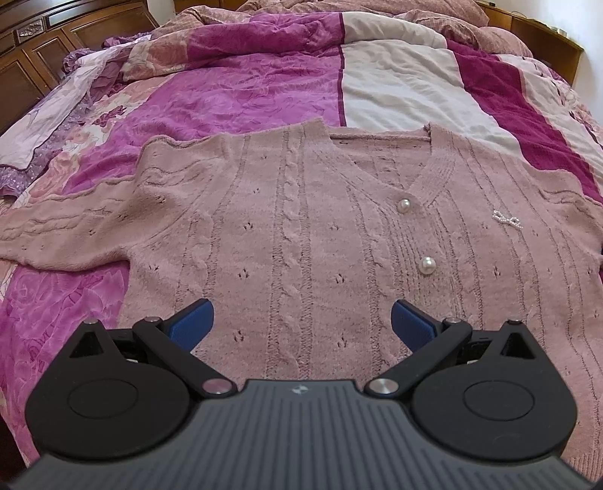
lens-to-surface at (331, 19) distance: 54.4 cm.
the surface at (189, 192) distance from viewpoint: 25.9 cm.
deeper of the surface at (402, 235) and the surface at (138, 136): The surface at (138, 136).
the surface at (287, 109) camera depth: 38.9 cm.
